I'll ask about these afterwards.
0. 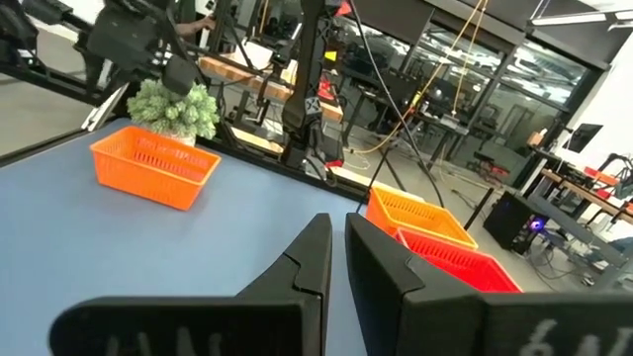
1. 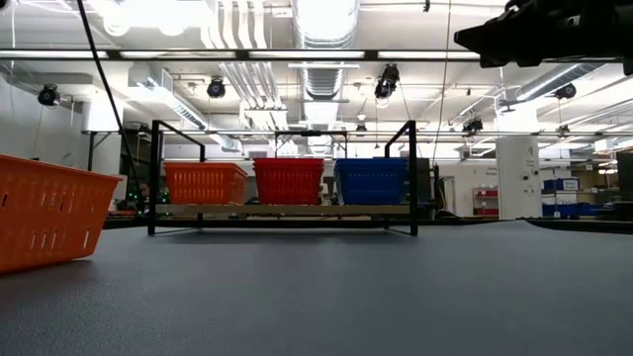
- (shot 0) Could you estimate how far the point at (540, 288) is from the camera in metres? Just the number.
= 2.54
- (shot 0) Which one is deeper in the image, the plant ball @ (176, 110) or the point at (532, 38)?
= point at (532, 38)
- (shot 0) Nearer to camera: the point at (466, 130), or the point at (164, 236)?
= point at (164, 236)
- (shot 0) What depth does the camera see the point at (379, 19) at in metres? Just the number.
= 3.87
